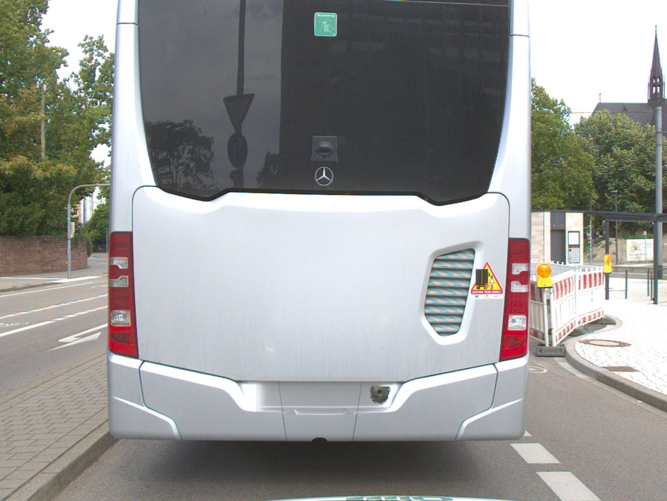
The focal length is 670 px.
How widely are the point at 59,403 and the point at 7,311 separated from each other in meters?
14.8

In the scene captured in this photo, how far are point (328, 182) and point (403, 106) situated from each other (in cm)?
59

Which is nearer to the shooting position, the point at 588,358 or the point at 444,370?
the point at 444,370

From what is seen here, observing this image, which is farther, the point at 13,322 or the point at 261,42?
the point at 13,322

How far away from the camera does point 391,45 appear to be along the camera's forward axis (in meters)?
3.72

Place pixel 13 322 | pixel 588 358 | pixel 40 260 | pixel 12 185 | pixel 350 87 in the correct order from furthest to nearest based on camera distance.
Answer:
pixel 40 260, pixel 12 185, pixel 13 322, pixel 588 358, pixel 350 87

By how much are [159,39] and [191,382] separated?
6.03 ft

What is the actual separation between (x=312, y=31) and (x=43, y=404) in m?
4.38

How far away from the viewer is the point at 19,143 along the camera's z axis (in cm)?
4196

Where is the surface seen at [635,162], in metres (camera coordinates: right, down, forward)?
(35.48, -9.87, 77.56)

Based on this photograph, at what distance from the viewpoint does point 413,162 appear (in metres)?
3.82

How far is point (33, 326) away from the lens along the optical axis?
48.4 feet

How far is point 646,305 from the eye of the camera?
17.4 meters

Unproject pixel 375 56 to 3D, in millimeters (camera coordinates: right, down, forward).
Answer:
(238, -1031, 3757)

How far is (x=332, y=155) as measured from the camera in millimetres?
3792

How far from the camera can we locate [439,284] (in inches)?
150

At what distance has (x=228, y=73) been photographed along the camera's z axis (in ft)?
12.7

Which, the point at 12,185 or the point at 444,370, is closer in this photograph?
the point at 444,370

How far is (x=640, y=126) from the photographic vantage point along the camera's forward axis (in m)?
76.6

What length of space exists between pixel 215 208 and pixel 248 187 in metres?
0.22

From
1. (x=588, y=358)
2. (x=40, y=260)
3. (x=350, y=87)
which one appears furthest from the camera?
(x=40, y=260)

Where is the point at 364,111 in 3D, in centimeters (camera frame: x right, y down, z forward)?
(18, -74, 376)

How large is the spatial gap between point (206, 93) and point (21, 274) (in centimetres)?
4357
